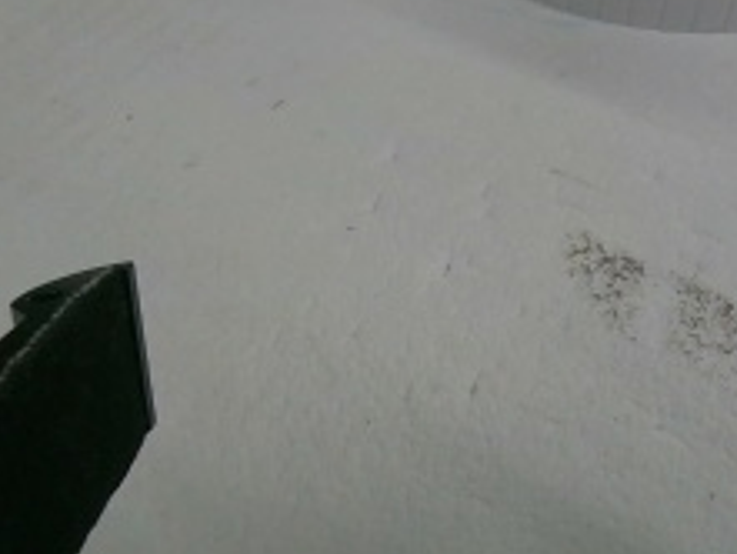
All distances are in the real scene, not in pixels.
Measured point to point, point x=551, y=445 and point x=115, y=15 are 211 mm apart.
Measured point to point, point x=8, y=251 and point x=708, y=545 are 170 mm apart.
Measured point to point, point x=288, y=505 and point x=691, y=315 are 93 mm apart.
